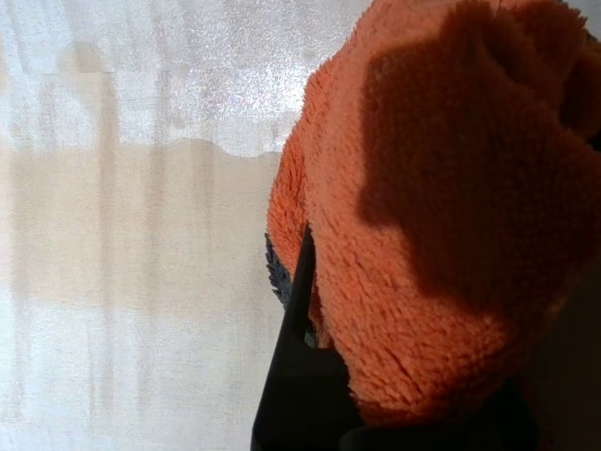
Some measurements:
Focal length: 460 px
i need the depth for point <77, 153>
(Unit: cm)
15.9 cm

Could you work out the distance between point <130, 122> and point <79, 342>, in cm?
8.6 cm

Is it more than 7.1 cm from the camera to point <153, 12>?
Yep

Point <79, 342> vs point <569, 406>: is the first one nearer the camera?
Nope

